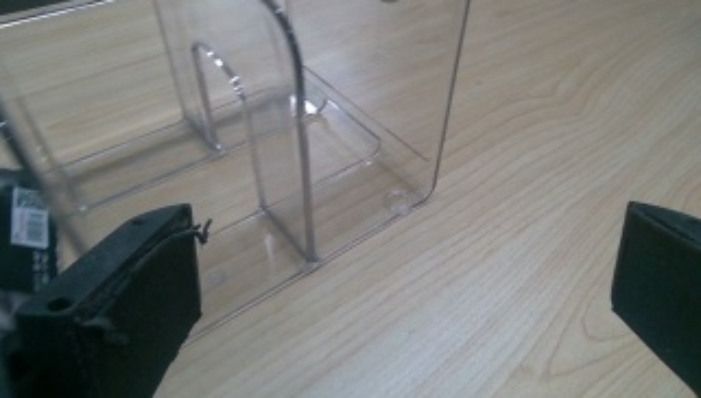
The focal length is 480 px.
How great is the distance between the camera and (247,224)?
0.247 meters

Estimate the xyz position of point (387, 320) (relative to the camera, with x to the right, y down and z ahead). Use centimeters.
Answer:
(1.7, 5.4, 21.1)

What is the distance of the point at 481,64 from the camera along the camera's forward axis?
36.1 cm

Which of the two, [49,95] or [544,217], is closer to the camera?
[544,217]

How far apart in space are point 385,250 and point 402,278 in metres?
0.018

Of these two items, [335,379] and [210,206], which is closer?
[335,379]

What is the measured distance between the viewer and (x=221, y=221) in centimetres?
24.8

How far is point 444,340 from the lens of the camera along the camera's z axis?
0.205 m

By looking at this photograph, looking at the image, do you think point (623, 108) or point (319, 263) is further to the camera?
point (623, 108)

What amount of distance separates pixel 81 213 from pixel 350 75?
165mm

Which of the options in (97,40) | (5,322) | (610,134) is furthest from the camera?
(97,40)

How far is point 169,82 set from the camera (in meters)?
0.336

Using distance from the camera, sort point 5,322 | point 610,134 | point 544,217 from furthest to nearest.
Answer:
point 610,134 > point 544,217 > point 5,322

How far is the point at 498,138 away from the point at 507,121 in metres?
0.020

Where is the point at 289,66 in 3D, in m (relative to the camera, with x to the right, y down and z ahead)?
(-0.020, -0.043, 0.153)

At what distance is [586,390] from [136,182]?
0.244 m

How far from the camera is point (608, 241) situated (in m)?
0.245

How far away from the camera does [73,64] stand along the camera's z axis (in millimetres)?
348

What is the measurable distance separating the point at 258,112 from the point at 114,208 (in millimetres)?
110

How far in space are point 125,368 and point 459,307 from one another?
171mm

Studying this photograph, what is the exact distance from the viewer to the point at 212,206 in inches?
10.04

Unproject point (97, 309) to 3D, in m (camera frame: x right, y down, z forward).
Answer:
(-0.034, 0.015, 0.063)

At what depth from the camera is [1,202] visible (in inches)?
8.81
